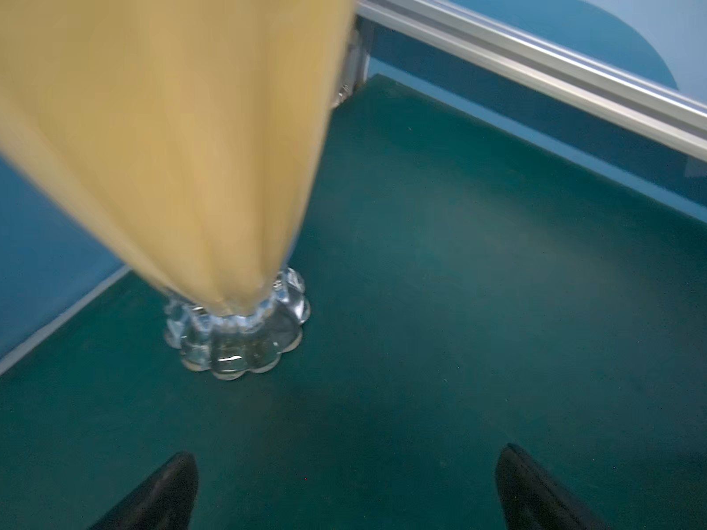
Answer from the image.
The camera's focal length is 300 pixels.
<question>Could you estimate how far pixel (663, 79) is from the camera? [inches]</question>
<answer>12.1 in</answer>
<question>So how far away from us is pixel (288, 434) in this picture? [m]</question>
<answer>0.157 m</answer>
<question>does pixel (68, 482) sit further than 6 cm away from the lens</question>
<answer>Yes</answer>
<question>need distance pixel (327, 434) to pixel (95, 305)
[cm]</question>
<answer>16.0 cm</answer>
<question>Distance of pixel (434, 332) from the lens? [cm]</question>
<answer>20.6 cm</answer>
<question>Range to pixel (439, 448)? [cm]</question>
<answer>16.6 cm</answer>
